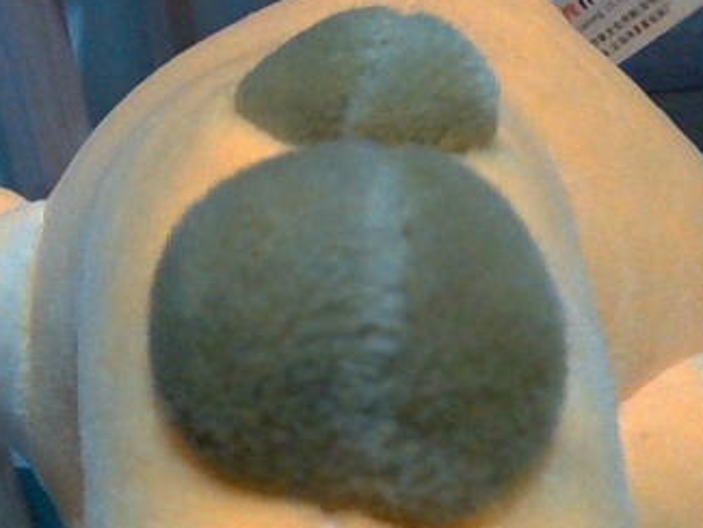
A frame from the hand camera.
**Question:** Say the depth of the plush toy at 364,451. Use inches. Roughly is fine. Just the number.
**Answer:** 2

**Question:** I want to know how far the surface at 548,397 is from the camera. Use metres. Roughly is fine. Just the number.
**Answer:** 0.06

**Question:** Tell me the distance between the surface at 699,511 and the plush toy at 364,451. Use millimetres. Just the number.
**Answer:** 72

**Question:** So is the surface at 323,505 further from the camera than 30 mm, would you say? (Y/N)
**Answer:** Y

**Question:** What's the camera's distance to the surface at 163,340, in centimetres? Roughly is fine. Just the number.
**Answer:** 6

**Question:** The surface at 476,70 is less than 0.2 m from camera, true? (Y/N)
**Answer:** Y

